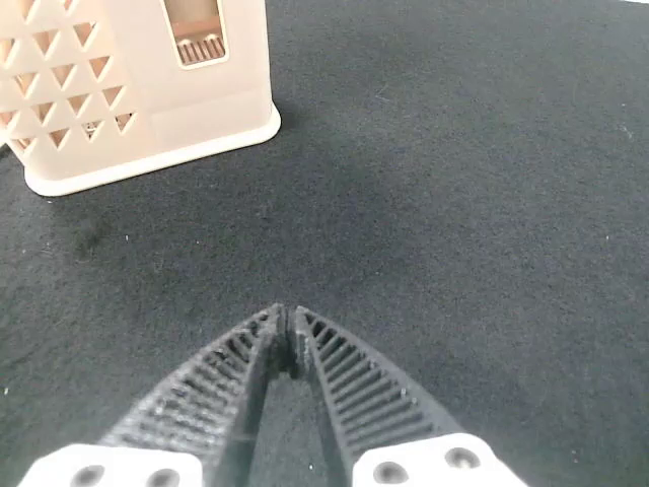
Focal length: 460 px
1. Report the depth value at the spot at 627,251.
24.6 cm.
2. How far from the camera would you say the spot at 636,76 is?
34.2 cm.
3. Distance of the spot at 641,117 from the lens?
31.5 cm.
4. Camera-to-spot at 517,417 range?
19.5 cm.
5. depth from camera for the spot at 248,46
26.9 cm.
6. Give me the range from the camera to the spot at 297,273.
23.8 cm.
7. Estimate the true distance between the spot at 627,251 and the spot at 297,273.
17.5 cm.
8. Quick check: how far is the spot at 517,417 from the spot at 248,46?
23.6 cm.
